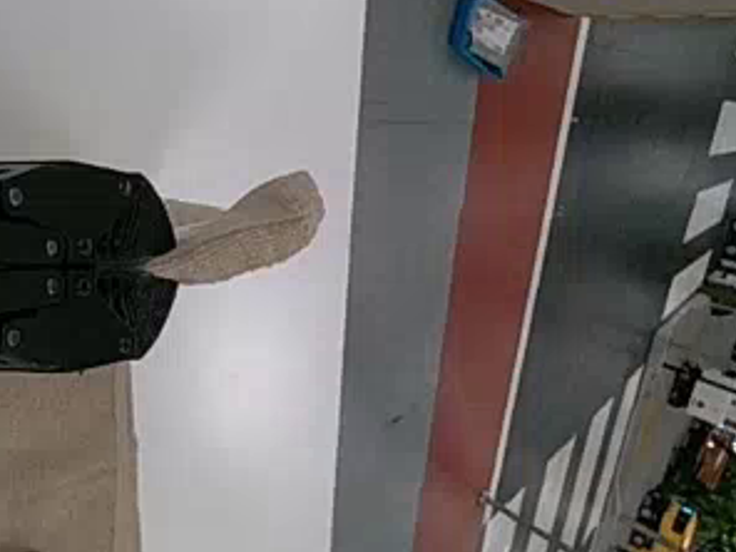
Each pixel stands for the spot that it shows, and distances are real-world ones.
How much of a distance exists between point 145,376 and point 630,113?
3796 millimetres

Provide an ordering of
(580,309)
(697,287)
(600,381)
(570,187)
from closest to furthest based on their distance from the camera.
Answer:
(570,187), (580,309), (600,381), (697,287)

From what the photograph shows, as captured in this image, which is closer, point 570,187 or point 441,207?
point 441,207

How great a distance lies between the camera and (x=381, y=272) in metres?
2.03

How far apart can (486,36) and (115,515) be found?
186.4cm

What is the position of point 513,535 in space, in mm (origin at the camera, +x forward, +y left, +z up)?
(4259, -1137, -2040)

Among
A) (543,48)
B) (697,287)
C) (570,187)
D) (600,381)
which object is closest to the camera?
(543,48)

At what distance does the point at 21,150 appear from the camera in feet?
1.05

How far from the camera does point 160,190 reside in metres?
0.40

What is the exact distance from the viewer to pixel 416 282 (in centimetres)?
221.6

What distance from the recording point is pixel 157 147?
381 mm

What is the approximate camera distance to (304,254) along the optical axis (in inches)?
20.43

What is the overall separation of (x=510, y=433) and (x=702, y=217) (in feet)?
14.02

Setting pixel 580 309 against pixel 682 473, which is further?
pixel 682 473

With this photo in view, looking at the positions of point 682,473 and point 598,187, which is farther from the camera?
point 682,473

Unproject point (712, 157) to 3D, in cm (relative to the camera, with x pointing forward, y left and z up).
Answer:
(575.0, -367.3, 126.3)

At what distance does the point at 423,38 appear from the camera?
5.887ft

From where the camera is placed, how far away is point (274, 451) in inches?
22.48

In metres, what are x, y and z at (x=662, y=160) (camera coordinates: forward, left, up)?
(4.365, -2.384, 0.938)

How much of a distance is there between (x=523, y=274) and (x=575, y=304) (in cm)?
99.6

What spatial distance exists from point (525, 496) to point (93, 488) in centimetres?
429.3

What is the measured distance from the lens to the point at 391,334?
7.202 feet

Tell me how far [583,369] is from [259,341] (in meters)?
4.28
